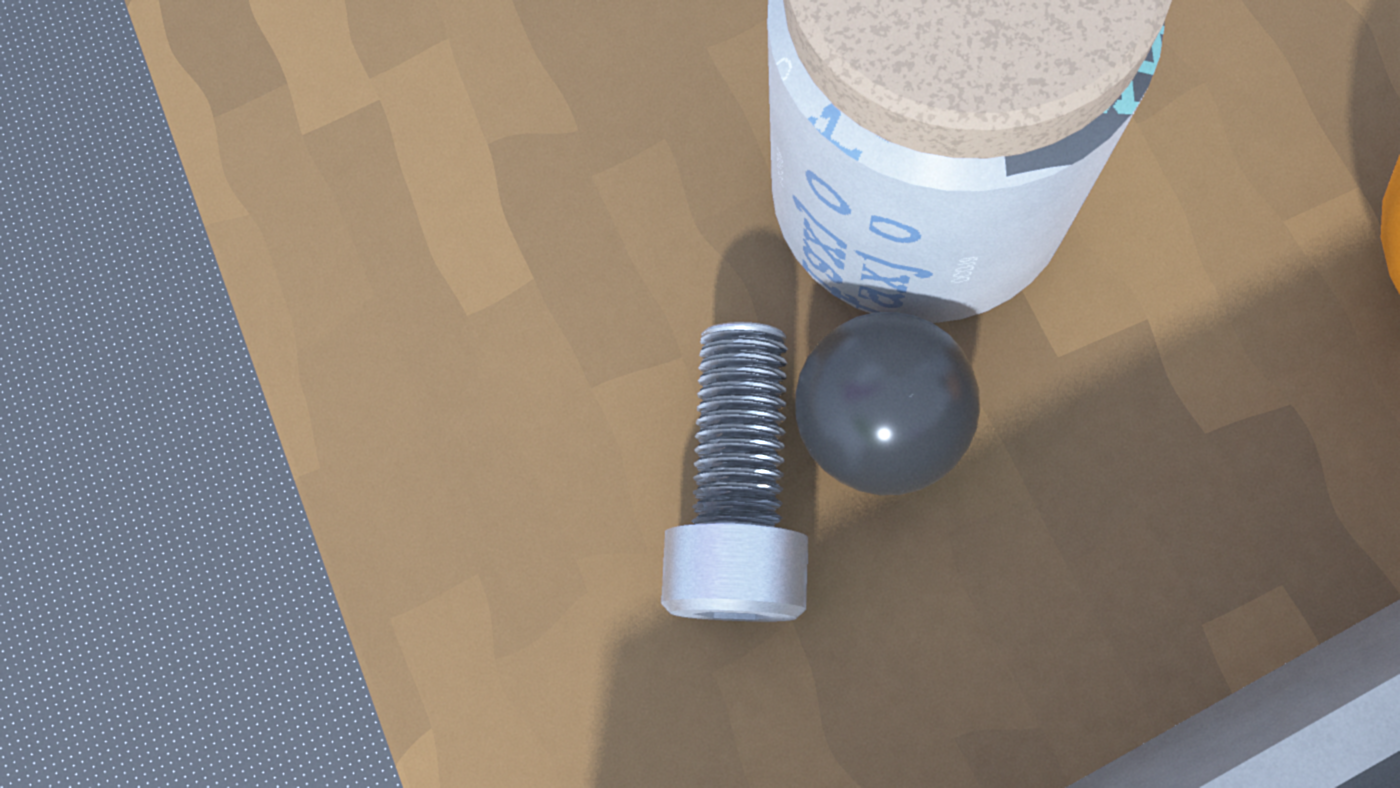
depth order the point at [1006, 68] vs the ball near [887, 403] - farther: ball near [887, 403]
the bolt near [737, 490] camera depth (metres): 0.28
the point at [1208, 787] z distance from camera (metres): 0.21
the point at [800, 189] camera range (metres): 0.27
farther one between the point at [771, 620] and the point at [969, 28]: point at [771, 620]
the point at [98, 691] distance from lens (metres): 1.18
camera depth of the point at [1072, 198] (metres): 0.25
